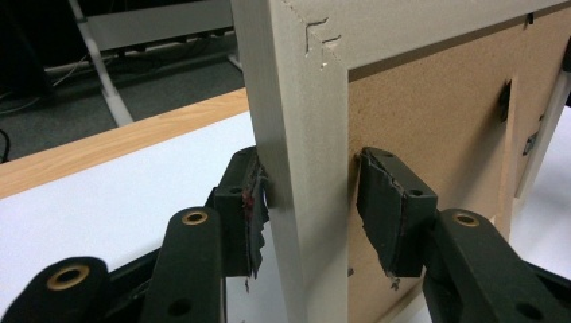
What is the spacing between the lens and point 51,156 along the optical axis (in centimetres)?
31.8

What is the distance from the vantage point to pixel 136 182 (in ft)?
0.919

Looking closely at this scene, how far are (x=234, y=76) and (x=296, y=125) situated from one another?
5.740 feet

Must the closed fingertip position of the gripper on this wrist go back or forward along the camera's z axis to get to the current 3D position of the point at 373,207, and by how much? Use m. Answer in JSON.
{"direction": "back", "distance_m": 0.026}

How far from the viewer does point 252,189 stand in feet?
0.264

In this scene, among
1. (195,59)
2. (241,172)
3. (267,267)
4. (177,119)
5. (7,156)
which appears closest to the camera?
(241,172)

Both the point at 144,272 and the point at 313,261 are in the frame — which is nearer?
the point at 144,272

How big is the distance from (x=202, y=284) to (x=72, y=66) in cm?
193.0

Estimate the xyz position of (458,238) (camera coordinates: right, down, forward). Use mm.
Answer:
(36, 16, 61)

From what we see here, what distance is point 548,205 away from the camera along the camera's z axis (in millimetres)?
283

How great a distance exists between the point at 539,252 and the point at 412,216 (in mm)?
258

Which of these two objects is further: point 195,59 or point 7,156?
point 195,59

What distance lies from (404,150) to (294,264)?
0.222ft

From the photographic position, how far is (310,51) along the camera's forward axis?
0.068 meters

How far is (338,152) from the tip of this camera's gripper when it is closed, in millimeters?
30

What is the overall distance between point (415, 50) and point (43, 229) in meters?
0.296

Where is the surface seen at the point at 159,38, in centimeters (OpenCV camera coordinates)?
(-66.0, -64.7, 152.1)

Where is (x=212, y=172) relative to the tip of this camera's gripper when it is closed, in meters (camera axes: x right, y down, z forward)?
(-0.084, 0.004, 0.181)

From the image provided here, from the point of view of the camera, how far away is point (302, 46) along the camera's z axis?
0.067m

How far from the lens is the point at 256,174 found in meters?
0.089

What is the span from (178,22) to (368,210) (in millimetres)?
1756

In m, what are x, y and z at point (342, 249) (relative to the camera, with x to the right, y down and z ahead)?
(0.019, 0.030, 0.100)

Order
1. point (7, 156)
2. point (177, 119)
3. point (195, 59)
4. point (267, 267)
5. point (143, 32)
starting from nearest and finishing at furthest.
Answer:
point (267, 267), point (177, 119), point (7, 156), point (143, 32), point (195, 59)

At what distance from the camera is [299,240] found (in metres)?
0.087

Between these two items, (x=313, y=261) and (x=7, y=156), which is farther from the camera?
(x=7, y=156)

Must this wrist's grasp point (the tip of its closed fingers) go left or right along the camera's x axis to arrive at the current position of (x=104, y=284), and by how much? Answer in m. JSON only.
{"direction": "left", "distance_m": 0.044}

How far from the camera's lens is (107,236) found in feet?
0.776
